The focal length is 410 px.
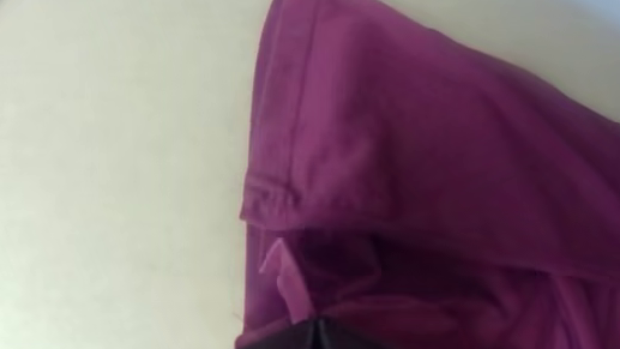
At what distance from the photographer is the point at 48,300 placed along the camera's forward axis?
6.54 inches

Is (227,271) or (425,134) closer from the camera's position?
(227,271)

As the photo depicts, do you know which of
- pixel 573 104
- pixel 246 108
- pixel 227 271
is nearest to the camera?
pixel 227 271

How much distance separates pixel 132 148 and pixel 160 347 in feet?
0.350

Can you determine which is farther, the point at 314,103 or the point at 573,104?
the point at 573,104

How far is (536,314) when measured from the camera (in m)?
0.210

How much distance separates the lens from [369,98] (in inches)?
9.40

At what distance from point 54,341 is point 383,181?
0.186 meters

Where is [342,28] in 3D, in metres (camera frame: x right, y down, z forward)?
(0.021, -0.096, 0.259)

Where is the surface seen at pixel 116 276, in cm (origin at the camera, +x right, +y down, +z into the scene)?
(-9.3, 4.7, 18.0)

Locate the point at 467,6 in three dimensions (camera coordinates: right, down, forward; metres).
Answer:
(0.143, -0.159, 0.343)

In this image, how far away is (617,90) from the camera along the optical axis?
36.3cm

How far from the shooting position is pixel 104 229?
189mm

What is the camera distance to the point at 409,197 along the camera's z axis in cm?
22.1

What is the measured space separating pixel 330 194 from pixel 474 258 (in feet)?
0.291

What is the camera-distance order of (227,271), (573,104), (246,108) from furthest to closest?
1. (573,104)
2. (246,108)
3. (227,271)

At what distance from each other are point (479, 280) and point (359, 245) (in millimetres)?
74

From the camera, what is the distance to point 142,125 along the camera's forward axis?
0.720ft

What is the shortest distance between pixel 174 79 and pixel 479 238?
202mm

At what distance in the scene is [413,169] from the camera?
22.9 centimetres

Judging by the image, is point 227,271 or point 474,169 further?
point 474,169

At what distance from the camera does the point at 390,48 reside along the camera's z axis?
0.262 m

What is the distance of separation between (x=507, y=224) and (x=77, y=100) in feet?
0.883
